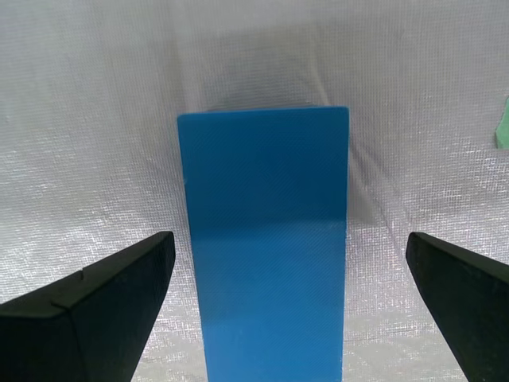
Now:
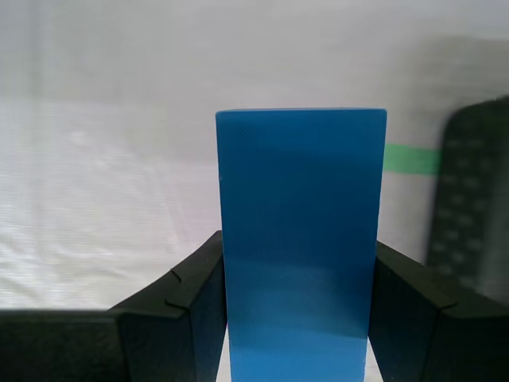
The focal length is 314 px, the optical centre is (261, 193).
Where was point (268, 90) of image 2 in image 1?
out of view
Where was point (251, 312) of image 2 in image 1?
moved
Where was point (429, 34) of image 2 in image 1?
out of view
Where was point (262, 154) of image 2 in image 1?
moved
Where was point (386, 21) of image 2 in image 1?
out of view
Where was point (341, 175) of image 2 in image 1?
moved
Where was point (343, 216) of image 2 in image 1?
moved
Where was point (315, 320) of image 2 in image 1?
moved
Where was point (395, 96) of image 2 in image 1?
out of view
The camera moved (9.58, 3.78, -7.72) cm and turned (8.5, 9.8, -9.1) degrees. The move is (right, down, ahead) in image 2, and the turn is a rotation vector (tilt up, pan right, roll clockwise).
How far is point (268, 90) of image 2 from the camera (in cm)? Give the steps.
Match in image 1: out of view, so can't triangulate
Depth ≈ 19.6 cm
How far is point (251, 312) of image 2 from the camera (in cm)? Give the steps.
Match in image 1: it moved, so can't triangulate
Depth ≈ 8.5 cm
